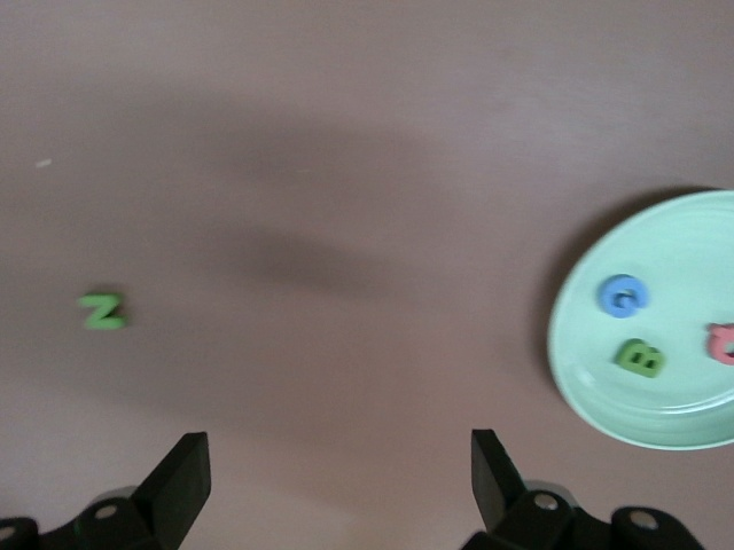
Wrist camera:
<question>Depth to point <22, 131>, please. In centimeters, please. Format: JSON</question>
<answer>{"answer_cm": 32.9}</answer>
<question>What's the 3D distance the blue letter near <623, 297> to point <138, 23> in centimeters? Format: JSON</question>
<answer>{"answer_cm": 39.1}</answer>
<question>Does the blue letter near <623, 297> sit beyond the 43 cm mark from the camera? Format: JSON</question>
<answer>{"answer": false}</answer>
<question>Estimate the distance from the camera to point <663, 212>. In centimeters, please. Format: JSON</question>
<answer>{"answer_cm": 30.0}</answer>
<question>Nearer to camera: point <344, 125>, or point <134, 336>? Format: JSON</question>
<answer>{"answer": "point <344, 125>"}</answer>
<question>I'm wondering how far point <134, 336> is from point <444, 296>. In centimeters, please. Format: JSON</question>
<answer>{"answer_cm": 26.4}</answer>
<question>How far is point <444, 296> from me, looking through this camera in centimeters? Format: JSON</question>
<answer>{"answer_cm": 34.2}</answer>
